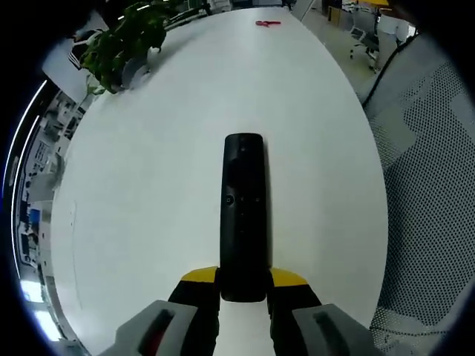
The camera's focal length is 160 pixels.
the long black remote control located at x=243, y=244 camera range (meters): 0.113
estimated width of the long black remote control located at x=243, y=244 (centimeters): 3.6
